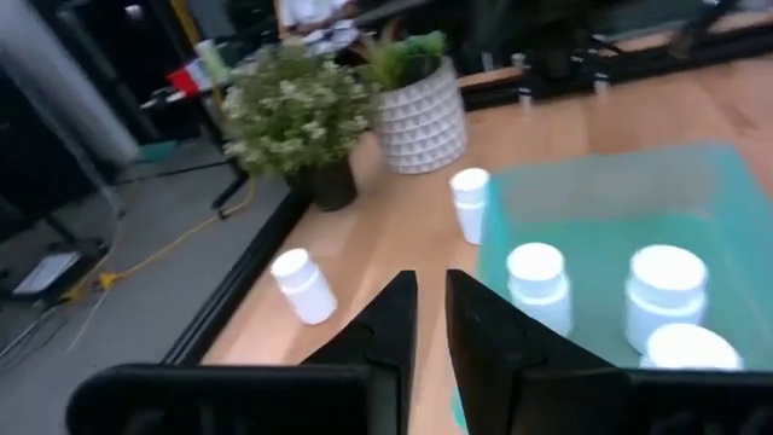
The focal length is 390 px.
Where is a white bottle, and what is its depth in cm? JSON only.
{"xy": [538, 284], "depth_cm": 26.7}
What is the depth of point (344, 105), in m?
0.462
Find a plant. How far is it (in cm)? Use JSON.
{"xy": [298, 102], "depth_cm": 42.5}
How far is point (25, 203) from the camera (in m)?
3.354
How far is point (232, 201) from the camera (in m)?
3.113
